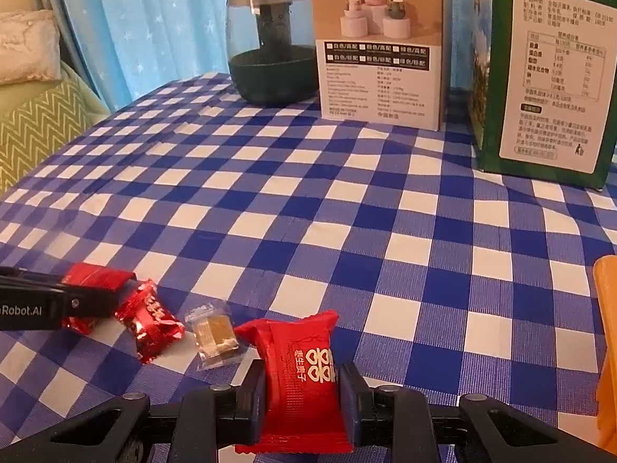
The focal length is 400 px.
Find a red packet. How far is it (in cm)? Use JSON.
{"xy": [302, 419], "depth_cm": 12.8}
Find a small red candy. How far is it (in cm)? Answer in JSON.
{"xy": [152, 324], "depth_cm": 20.7}
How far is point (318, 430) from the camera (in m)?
0.131
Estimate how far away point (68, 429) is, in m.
0.067
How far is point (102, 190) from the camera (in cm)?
34.8
